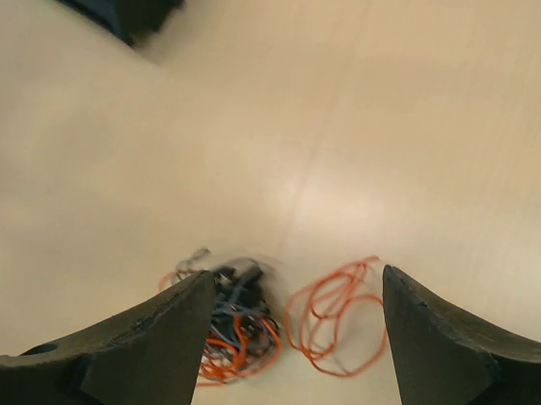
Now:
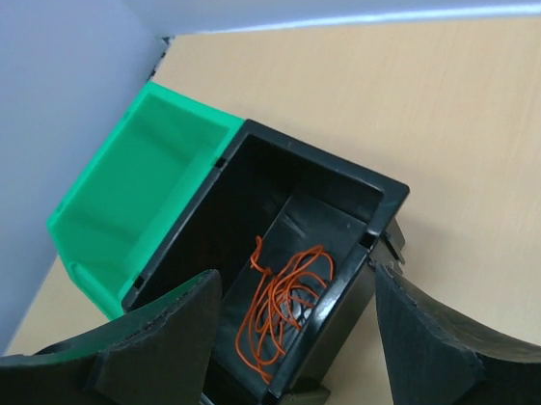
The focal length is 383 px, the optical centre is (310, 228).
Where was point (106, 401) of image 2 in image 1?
on the gripper
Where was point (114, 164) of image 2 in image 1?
out of view
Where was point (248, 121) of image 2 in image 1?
out of view
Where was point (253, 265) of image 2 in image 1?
out of view
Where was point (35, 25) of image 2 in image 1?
out of view
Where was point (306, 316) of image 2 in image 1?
out of view
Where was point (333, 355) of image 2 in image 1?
out of view
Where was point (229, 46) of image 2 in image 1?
out of view
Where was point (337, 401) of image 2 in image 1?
[188, 8]
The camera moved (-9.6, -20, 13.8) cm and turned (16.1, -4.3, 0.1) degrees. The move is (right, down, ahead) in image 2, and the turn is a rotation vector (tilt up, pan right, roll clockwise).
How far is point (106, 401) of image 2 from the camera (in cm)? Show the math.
Match in image 1: it moves with the camera, so can't triangulate
Depth ≈ 6.6 cm
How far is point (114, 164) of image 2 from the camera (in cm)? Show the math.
Match in image 1: out of view, so can't triangulate
Depth ≈ 30.5 cm
